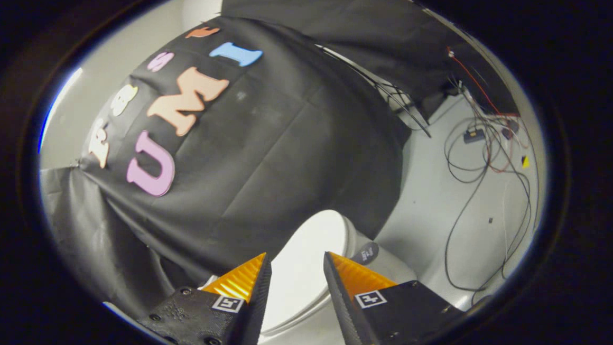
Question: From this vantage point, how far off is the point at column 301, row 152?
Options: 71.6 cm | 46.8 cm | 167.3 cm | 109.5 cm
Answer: 71.6 cm

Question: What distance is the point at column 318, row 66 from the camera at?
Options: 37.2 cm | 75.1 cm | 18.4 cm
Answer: 75.1 cm

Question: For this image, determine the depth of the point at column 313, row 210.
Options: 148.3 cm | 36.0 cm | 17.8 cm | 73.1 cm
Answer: 73.1 cm

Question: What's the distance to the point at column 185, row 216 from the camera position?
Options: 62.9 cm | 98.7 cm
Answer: 62.9 cm

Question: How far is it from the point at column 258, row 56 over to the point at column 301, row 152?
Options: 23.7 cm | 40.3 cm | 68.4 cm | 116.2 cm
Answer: 68.4 cm

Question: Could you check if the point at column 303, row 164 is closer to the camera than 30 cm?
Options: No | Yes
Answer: No

